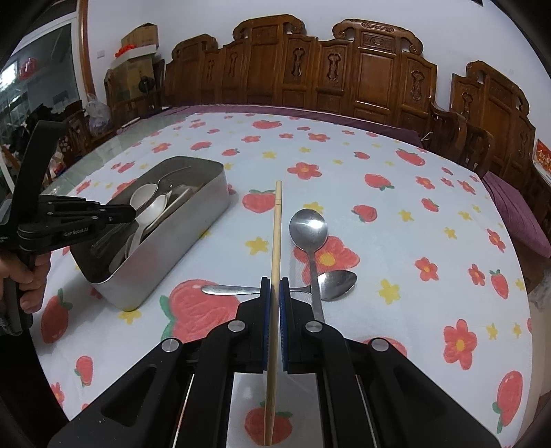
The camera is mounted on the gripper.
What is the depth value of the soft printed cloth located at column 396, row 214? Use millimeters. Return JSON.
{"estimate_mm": 264}
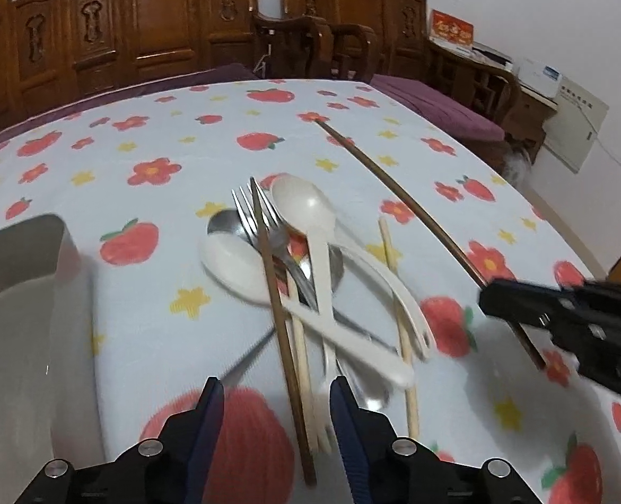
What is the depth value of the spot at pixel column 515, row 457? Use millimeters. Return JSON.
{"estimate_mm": 144}
